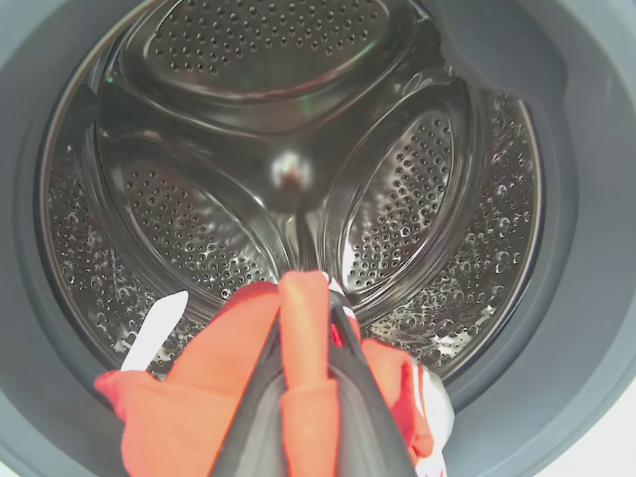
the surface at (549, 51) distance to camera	0.142 meters
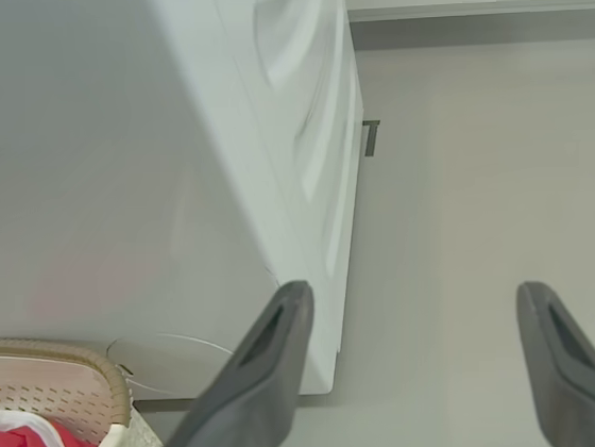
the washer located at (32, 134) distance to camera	0.280 meters
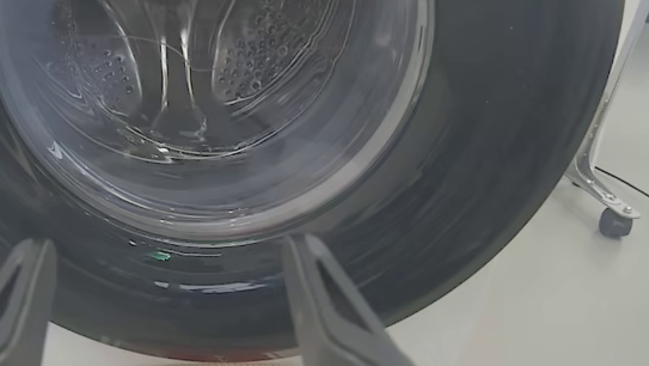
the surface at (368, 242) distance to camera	0.446 meters
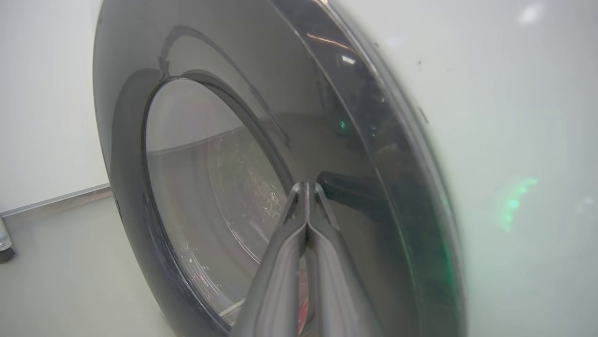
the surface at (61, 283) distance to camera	0.643 meters
